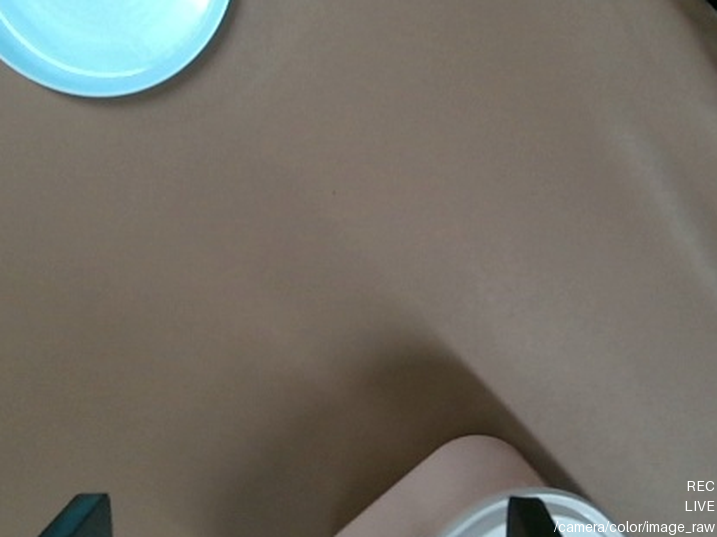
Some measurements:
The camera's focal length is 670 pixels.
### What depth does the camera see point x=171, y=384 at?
20.0 inches

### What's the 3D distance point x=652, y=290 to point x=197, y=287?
13.8 inches

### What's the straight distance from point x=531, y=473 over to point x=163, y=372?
11.0 inches

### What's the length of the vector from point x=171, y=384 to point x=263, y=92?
9.0 inches

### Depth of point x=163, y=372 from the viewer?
19.9 inches

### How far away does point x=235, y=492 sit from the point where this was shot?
21.0 inches

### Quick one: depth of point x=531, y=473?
18.5 inches

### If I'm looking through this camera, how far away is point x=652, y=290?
20.8 inches

